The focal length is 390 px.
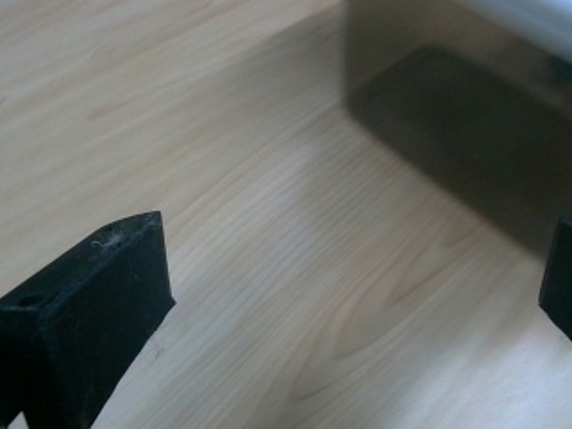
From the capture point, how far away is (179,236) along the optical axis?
8.78 inches

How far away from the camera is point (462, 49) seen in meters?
0.307

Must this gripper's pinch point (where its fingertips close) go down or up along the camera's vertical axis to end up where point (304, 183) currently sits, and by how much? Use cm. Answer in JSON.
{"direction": "up", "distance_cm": 2.7}

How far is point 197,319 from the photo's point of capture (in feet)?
0.651

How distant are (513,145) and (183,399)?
0.824 ft

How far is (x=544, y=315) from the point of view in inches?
7.53

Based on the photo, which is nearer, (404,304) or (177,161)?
(404,304)

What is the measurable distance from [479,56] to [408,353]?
248 mm

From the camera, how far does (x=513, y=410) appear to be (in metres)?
0.170

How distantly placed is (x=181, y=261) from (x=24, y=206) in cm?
10.2

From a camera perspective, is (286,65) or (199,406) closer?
(199,406)

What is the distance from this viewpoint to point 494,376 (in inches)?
6.99

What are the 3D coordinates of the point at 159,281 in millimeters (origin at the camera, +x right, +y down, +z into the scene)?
(-26, 14, 84)

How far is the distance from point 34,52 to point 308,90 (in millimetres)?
212

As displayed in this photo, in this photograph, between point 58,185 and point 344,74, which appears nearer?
point 58,185

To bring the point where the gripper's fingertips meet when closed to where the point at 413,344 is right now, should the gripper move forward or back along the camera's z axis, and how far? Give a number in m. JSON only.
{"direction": "forward", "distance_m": 0.075}

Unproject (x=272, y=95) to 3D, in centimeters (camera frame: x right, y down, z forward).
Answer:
(-0.9, -8.6, 28.1)

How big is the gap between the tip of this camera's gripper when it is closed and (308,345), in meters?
0.096

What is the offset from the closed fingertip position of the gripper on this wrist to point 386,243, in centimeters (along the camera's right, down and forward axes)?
(3.8, 0.9, 10.4)

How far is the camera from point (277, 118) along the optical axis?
26.9 cm

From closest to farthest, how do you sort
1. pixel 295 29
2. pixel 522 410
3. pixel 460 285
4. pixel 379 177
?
pixel 522 410
pixel 460 285
pixel 379 177
pixel 295 29

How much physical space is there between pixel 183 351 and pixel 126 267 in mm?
131

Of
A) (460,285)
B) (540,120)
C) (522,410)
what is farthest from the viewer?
(540,120)

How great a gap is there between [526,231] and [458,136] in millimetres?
78

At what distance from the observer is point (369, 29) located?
321 millimetres

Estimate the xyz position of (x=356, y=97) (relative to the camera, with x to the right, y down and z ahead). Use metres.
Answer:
(0.052, -0.085, 0.279)

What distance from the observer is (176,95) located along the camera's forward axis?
0.283 metres
